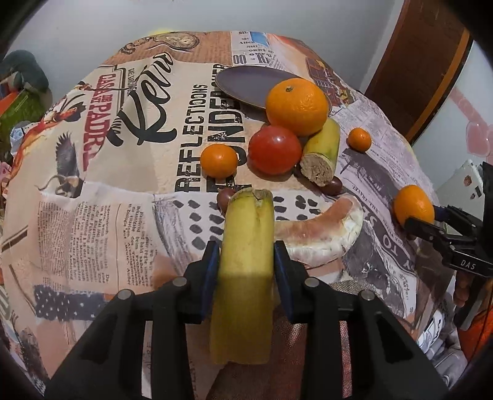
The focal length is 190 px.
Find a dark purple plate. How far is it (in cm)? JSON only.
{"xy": [249, 84], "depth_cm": 27.9}
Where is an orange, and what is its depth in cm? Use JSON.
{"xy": [296, 104], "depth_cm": 15.7}
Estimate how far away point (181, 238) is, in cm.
13.4
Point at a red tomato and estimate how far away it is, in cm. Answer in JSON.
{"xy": [274, 149], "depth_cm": 15.9}
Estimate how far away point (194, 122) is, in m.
0.207
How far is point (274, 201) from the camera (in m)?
0.165
